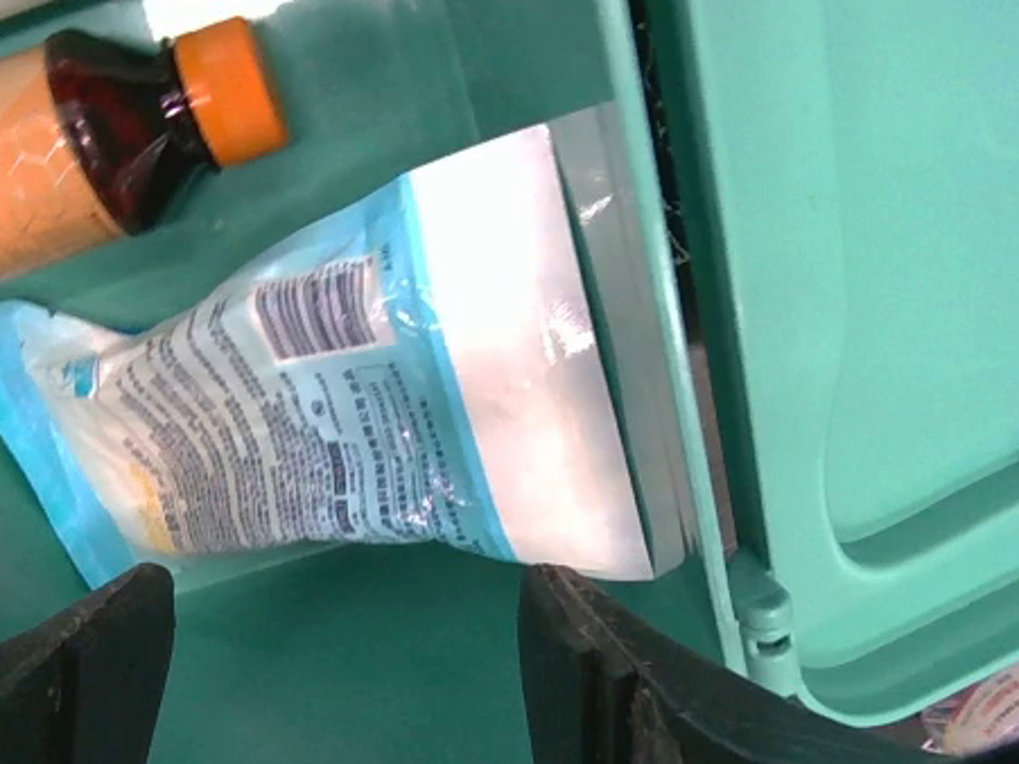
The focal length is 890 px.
- If this photo were turned upside down, which would then appear higher in it: the blue-and-white sachet @ (324, 385) or the orange cap @ (231, 91)?
= the blue-and-white sachet
- If arms enter from the left and right edges of the photo and the nearer arm always does the grasp, should the right arm take the blue-and-white sachet @ (324, 385)?
= no
- To tow the blue-and-white sachet @ (324, 385) toward the nearer side edge of the picture, do you pull it left?
= yes
